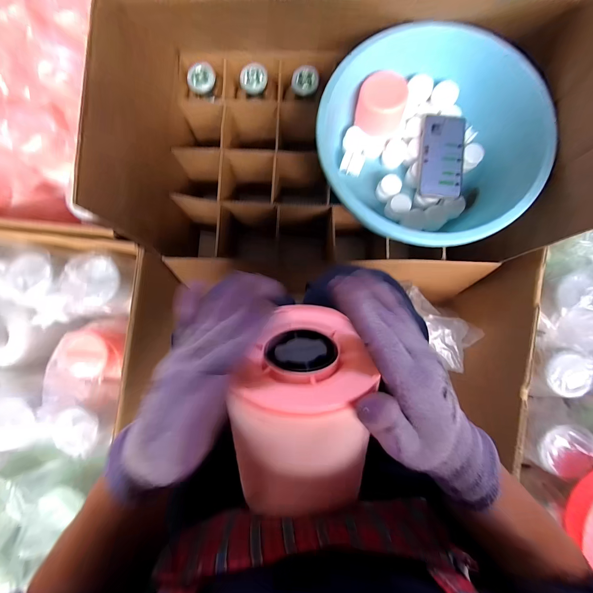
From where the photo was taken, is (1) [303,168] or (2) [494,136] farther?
(1) [303,168]

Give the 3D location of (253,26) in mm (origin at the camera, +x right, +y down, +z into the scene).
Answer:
(-107, -674, 697)

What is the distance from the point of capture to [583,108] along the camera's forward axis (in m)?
0.40

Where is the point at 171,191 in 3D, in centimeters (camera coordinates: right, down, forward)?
(-25.7, -21.7, 57.5)

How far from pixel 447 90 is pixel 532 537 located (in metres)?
0.66

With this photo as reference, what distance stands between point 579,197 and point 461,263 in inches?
8.26

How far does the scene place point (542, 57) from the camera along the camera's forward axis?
1.522 feet

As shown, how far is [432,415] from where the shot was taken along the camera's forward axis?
0.609 feet

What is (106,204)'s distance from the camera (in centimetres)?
39.4

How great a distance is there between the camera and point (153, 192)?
20.28 inches

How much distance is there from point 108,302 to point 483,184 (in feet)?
2.43

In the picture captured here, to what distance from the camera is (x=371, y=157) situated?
56.0 cm

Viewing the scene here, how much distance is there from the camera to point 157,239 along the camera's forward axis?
549 millimetres

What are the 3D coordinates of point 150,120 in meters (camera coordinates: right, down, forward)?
(-0.264, -0.319, 0.504)

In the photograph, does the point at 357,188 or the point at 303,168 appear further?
the point at 303,168

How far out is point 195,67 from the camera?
1.972 feet

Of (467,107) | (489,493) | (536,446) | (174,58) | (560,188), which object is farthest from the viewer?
(174,58)

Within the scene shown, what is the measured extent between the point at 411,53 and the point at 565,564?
704 millimetres

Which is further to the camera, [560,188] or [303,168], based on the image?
[303,168]

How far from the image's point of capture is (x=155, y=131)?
52.3 cm

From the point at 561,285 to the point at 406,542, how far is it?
52.3 cm

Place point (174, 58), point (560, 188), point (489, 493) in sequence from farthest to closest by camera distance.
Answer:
point (174, 58)
point (560, 188)
point (489, 493)

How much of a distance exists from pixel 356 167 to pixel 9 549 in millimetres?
902
